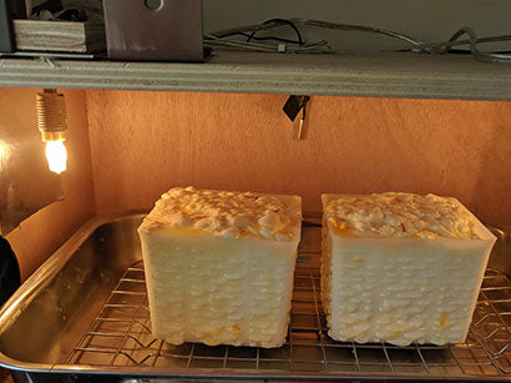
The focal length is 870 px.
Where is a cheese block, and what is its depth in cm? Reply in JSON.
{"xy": [400, 267], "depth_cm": 54.6}
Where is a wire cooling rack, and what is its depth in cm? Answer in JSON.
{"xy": [324, 356], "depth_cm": 57.4}
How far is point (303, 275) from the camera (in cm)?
68.3
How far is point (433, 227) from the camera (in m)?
0.554
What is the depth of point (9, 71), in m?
0.447
